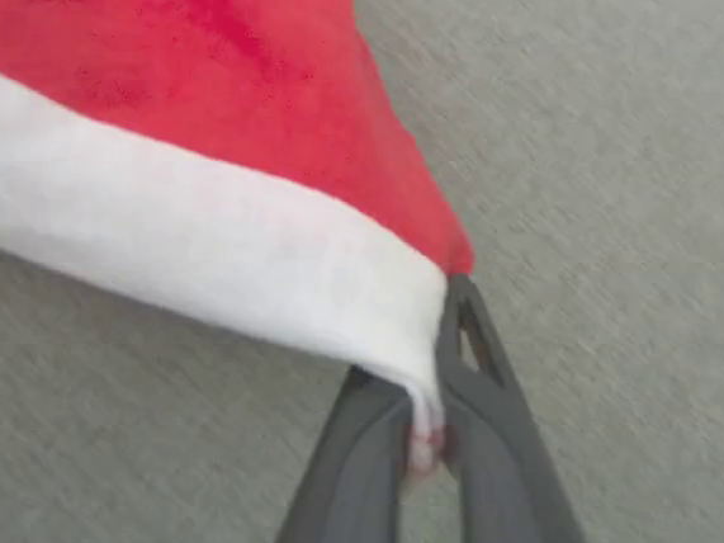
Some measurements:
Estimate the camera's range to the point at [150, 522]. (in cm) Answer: Approximately 13.1 cm.
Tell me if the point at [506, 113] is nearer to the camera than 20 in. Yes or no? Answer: Yes.
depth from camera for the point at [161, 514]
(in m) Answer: Approximately 0.132 m.
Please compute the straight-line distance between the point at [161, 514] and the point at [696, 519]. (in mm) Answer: I'd say 125 mm.
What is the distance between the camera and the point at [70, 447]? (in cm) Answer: It's about 13.6 cm away.
